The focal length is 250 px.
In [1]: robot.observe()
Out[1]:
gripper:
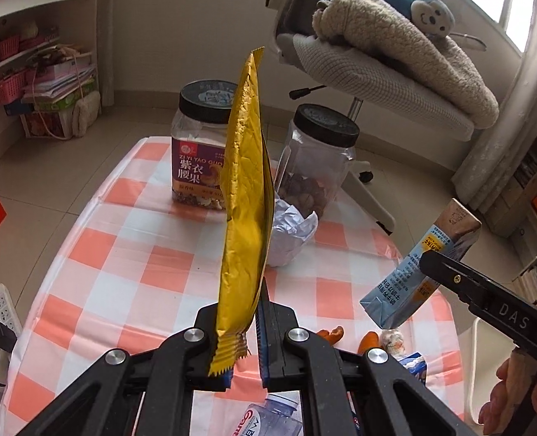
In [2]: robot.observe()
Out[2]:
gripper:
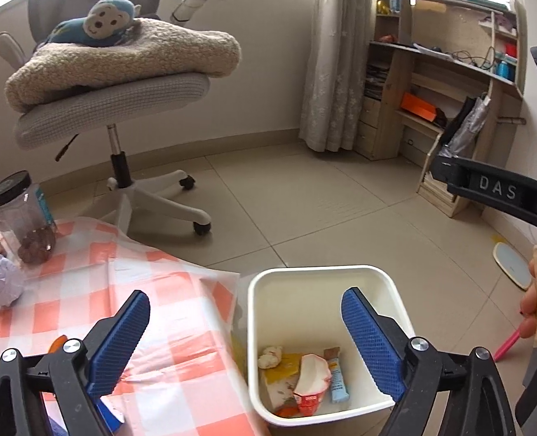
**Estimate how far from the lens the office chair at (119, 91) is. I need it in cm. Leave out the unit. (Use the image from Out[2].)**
38.7

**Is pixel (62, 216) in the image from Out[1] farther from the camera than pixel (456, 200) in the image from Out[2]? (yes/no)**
no

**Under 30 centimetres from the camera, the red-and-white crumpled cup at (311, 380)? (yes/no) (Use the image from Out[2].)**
no

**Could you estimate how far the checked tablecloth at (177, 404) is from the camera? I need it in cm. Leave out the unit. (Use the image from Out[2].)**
20.7

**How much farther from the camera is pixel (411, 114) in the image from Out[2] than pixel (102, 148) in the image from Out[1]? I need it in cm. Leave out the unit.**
41.6

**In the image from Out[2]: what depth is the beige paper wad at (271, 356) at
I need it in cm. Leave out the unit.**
44.6

